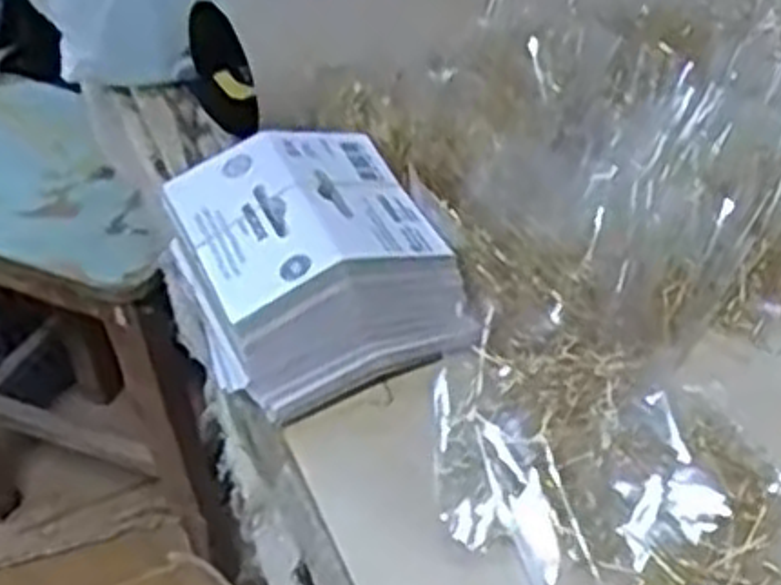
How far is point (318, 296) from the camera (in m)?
0.463
